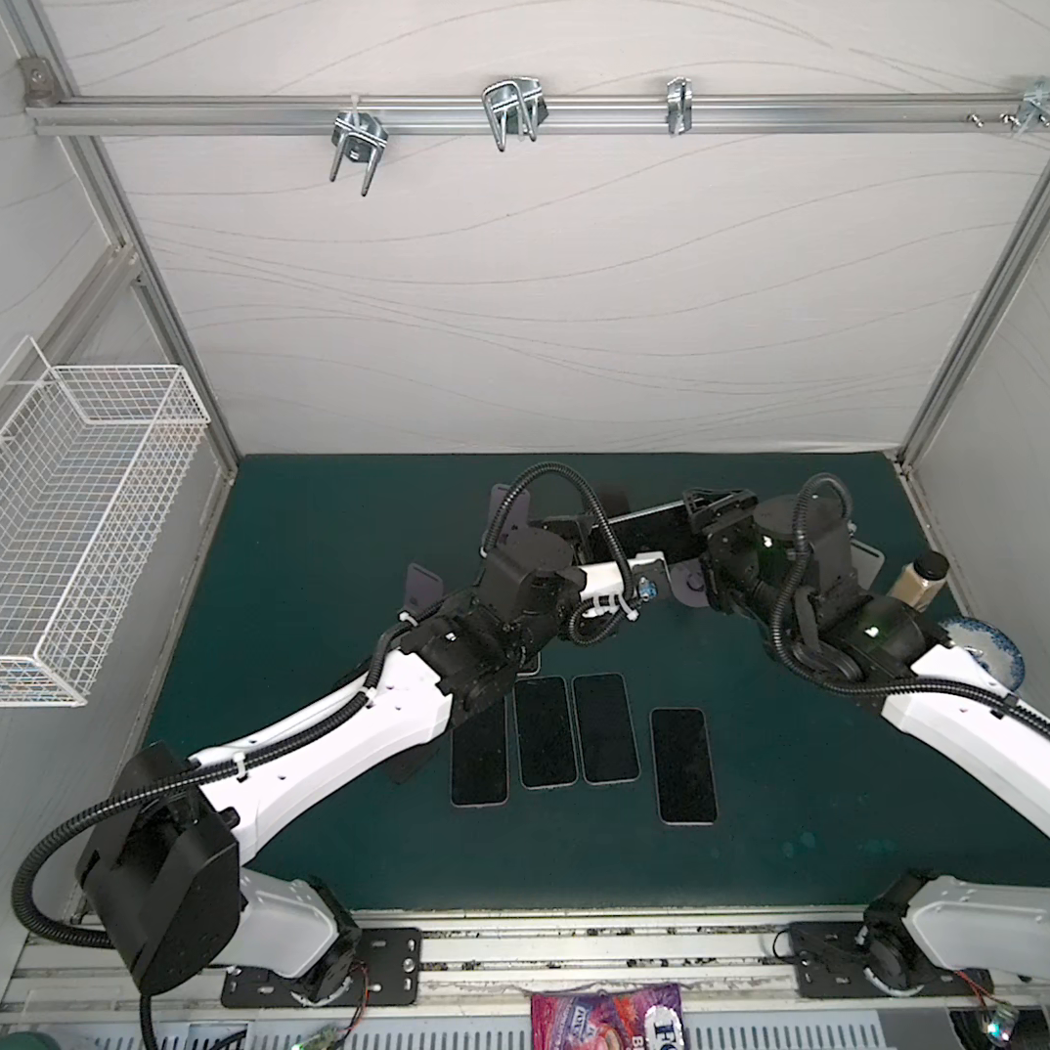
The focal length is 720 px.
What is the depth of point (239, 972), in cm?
74.5
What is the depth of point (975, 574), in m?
1.133
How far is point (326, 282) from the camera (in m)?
1.021
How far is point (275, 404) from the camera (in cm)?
119.1
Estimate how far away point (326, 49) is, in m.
0.790
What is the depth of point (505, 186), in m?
0.901
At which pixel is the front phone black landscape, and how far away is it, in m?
(545, 722), 0.930 m
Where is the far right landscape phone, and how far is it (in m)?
(606, 731), 0.917 m
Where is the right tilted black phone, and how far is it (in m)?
(685, 785), 0.874 m
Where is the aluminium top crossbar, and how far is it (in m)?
(956, 112), 0.821 m
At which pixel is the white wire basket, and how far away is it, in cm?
(12, 562), 70.2 cm
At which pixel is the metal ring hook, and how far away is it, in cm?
(679, 115), 79.8 cm
